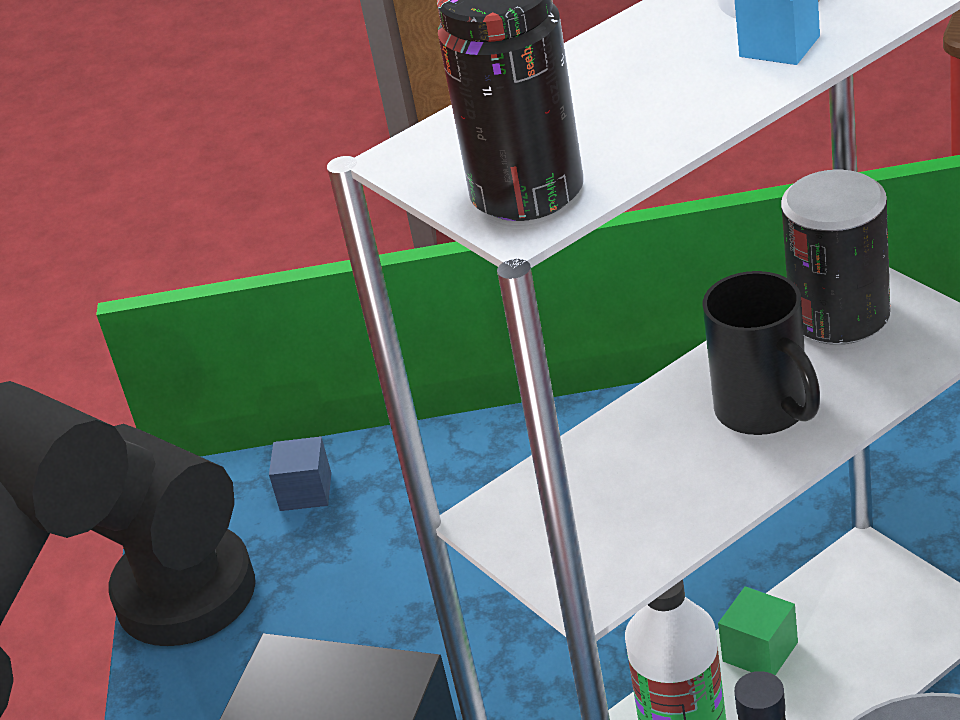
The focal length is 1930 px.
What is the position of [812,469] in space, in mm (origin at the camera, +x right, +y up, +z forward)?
(227, -75, 1315)

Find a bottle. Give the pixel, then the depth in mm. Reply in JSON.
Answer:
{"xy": [675, 660], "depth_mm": 1430}

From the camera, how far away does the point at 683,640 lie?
1.429m

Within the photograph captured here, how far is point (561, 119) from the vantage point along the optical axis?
1.043 m

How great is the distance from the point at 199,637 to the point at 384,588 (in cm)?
16.9

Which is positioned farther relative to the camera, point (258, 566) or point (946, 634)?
point (258, 566)

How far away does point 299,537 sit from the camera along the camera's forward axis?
5.892ft

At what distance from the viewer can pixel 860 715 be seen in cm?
140.7

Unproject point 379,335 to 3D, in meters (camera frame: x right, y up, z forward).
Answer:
(-0.064, 0.016, 1.221)

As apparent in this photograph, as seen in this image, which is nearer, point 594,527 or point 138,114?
point 594,527

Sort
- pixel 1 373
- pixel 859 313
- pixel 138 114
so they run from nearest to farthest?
1. pixel 859 313
2. pixel 1 373
3. pixel 138 114

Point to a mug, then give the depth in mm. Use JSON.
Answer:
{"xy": [758, 359], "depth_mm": 1309}

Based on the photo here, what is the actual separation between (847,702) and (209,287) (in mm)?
768

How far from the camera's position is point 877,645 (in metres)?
1.574

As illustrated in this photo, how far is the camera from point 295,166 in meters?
4.041

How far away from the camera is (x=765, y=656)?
1.549m

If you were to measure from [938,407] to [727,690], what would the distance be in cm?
39.6

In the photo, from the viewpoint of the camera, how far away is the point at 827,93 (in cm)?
393.5

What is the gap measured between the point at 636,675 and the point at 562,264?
1.875 ft
